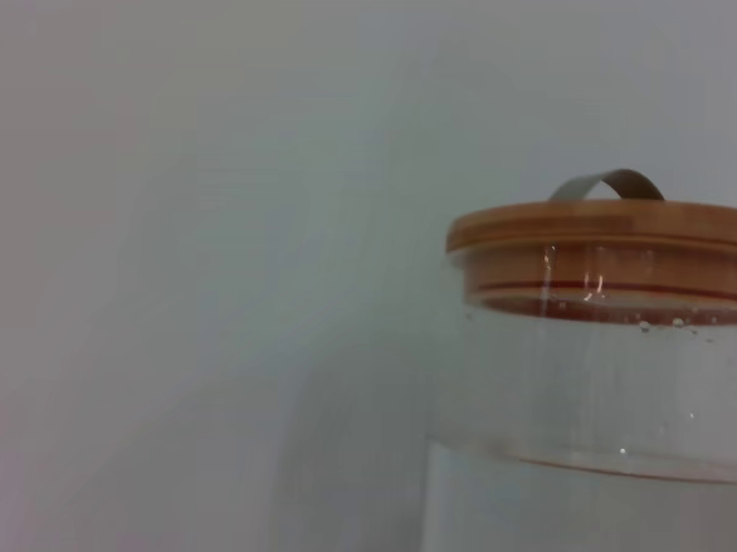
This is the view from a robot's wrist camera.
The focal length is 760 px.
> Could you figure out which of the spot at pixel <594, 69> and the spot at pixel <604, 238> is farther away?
spot at pixel <594, 69>
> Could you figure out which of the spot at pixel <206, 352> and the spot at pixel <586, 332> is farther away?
spot at pixel <206, 352>
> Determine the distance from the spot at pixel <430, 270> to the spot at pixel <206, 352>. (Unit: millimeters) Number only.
134
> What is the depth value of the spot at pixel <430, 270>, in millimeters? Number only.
440
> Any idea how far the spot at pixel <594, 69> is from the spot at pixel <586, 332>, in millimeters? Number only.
240
